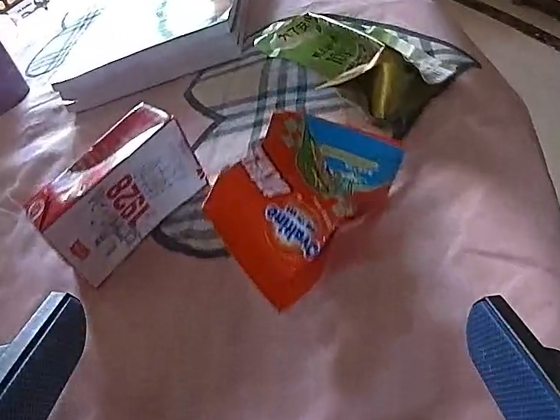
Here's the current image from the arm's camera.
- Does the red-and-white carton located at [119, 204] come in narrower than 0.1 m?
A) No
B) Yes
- B)
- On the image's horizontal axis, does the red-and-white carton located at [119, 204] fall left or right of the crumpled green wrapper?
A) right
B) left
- B)
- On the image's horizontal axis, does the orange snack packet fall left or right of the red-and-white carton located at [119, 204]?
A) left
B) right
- B)
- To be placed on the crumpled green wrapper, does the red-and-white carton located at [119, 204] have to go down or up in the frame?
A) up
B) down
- A)
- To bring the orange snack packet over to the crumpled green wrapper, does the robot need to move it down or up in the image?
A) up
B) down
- A)
